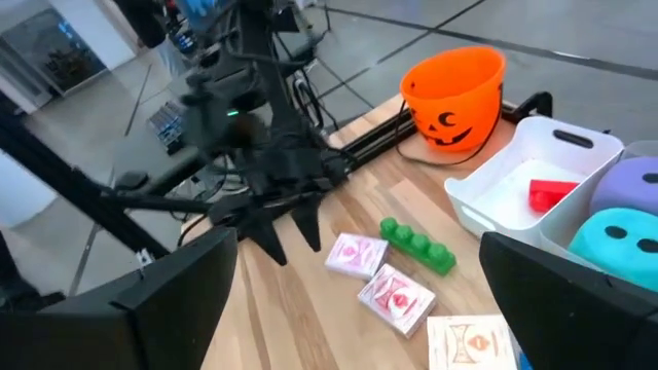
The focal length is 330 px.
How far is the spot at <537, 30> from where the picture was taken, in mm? I'd say 2474 mm.
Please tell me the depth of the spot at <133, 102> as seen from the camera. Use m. Approximately 4.407 m.
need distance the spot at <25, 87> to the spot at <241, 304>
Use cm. Around 605.0 cm.
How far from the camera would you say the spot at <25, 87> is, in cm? Maybe 468.9 cm.
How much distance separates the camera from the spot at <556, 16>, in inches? It's about 98.4 in away.
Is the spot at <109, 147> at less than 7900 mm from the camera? yes
